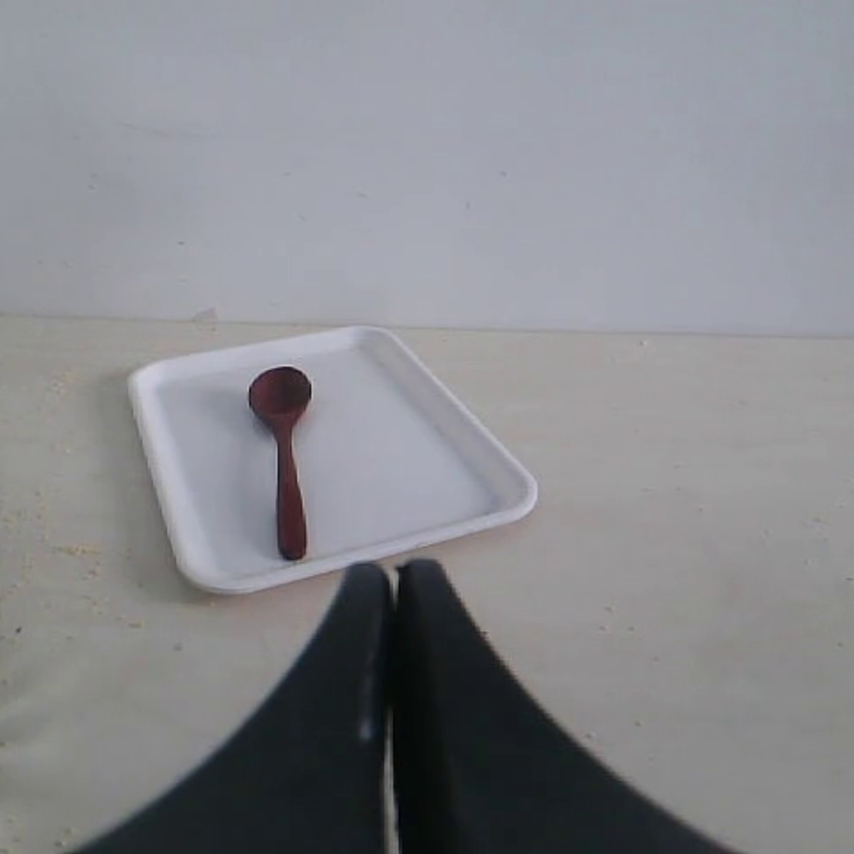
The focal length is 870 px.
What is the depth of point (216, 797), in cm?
6.5
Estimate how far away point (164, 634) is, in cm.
40.3
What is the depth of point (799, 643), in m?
0.396
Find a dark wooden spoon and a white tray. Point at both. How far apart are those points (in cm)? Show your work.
Dark wooden spoon: at (283, 390), depth ≈ 57.5 cm
White tray: at (401, 472), depth ≈ 51.6 cm
Gap across the image ≈ 9.1 cm
Depth gap = 57.5 - 51.6 = 5.9 cm
Distance = √(gap across the image² + depth gap²) = √(9.1² + 5.9²) = 10.8 cm
